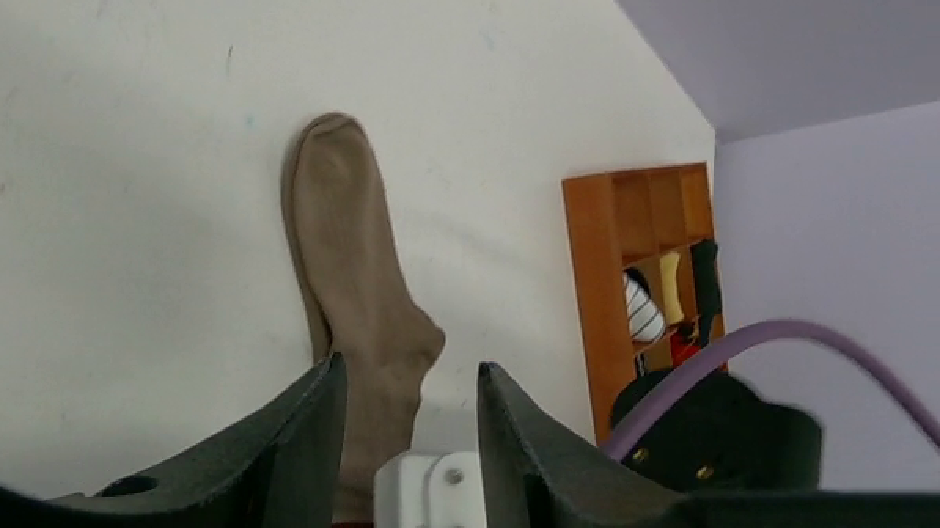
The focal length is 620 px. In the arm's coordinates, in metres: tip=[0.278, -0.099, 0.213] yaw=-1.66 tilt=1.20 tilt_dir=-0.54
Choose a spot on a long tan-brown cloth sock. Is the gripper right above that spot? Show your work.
Long tan-brown cloth sock: at (365, 318)
Going straight down, the gripper lands at: (100, 367)
Offset right in the image ≈ 0.158 m
Offset up in the image ≈ 0.034 m
Image right, in the arm's axes = (cos(yaw), sin(yaw)) = (cos(-1.66), sin(-1.66)) = (-0.089, -0.996)
Image up, in the arm's axes = (-sin(yaw), cos(yaw)) = (0.996, -0.089)
Move = offset right × image right + offset up × image up = 0.158 × (-0.089, -0.996) + 0.034 × (0.996, -0.089) = (0.020, -0.160) m
New position = tip + move = (0.278, -0.099) + (0.020, -0.160) = (0.298, -0.259) m
Length of the move = √(0.020² + (-0.160)²) = 0.161 m
Lined up (within 0.02 m)? 0.161 ≥ 0.02, so no
